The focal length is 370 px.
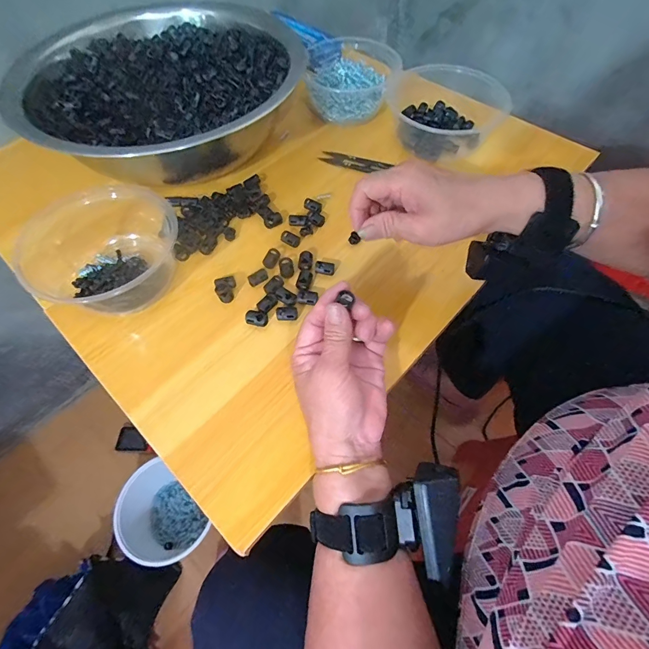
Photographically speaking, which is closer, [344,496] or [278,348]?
[344,496]

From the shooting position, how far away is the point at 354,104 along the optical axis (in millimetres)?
495

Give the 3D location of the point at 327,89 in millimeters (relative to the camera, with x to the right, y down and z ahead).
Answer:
(4, -318, 496)

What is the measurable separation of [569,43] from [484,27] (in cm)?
18.3

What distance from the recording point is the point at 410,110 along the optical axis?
49.5 cm

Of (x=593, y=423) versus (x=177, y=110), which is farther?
(x=177, y=110)

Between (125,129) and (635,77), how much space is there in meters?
0.868

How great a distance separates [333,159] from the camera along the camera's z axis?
46.8 cm

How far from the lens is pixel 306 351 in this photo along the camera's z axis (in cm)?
28.3

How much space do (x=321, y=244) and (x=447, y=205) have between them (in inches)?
6.31

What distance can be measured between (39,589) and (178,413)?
0.605 metres

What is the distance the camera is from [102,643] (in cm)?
56.0

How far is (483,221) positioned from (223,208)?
11.03 inches

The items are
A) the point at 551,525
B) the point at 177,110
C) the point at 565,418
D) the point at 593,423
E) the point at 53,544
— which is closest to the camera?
the point at 551,525

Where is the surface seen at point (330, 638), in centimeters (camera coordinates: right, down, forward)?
(0.3, 18.8, 22.0)

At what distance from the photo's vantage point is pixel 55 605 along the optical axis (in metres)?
0.571

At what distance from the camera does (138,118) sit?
18.34 inches

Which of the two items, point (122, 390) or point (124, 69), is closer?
point (122, 390)

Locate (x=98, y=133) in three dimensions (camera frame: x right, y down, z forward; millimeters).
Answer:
(-266, -225, 431)

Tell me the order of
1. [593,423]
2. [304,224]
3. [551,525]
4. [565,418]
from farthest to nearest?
[304,224]
[565,418]
[593,423]
[551,525]

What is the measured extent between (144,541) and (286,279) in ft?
1.756

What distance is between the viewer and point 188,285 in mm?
370

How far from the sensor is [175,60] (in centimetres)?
49.1
